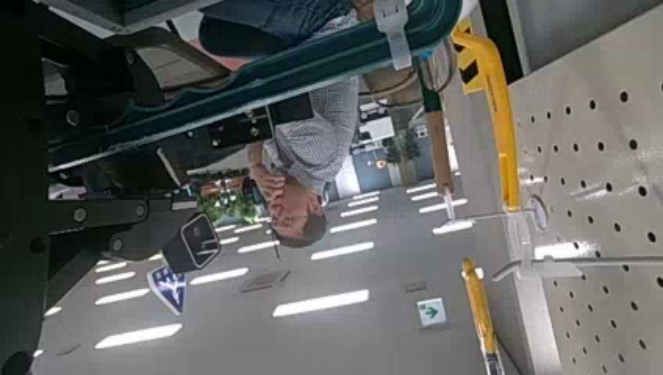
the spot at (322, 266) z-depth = 4.904 meters
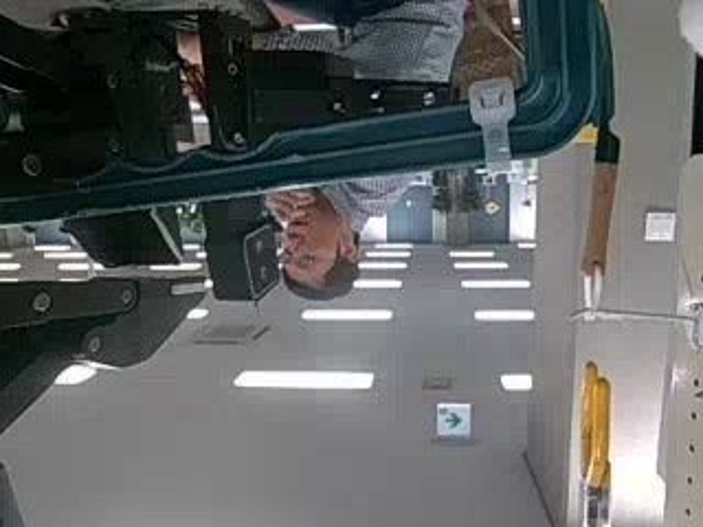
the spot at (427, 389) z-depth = 3.738 meters
